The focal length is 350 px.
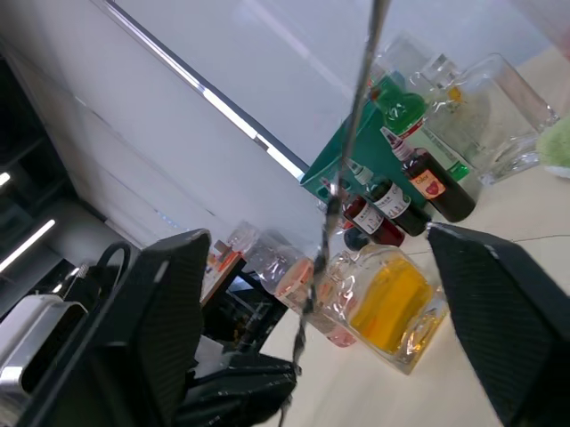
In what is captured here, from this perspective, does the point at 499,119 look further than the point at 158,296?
Yes

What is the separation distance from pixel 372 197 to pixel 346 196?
0.130ft

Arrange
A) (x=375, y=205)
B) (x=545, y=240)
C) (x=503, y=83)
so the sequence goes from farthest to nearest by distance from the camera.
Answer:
1. (x=375, y=205)
2. (x=503, y=83)
3. (x=545, y=240)

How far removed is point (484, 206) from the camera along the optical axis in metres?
0.400

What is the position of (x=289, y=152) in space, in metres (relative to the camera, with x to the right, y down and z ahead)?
(0.019, -0.237, 1.435)

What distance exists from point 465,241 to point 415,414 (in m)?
0.260

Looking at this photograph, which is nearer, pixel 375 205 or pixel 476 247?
pixel 476 247

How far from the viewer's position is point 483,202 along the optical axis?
40.9 centimetres

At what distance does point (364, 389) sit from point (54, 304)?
29.5 centimetres

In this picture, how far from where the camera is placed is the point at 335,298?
0.338 metres

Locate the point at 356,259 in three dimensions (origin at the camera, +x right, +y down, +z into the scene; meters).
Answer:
(0.071, 0.049, 0.349)

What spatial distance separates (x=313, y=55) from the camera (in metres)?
1.002

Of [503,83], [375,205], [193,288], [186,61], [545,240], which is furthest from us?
[186,61]

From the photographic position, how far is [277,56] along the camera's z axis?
1.088 metres

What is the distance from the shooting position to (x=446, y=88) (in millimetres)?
385

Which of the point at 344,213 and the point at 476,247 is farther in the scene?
the point at 344,213

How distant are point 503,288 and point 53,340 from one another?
180 mm

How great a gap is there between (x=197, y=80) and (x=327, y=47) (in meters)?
0.647

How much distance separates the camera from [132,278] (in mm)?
67

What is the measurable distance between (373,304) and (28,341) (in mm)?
259

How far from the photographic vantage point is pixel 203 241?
9.6cm

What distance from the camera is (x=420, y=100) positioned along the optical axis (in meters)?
0.476

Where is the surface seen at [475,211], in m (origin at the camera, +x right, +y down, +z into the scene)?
(0.225, 0.001, 0.411)
